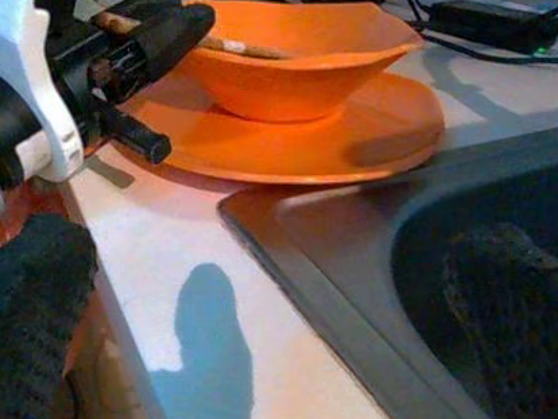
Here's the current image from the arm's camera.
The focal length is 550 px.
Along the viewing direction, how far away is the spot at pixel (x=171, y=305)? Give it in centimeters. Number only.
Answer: 21.6
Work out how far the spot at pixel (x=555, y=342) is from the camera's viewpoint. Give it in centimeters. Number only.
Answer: 7.6
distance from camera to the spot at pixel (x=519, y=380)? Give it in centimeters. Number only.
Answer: 8.4
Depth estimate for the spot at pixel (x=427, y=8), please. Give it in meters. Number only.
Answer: 0.669
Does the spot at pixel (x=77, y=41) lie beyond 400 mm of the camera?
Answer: No
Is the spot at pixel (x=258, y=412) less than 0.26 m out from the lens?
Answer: Yes
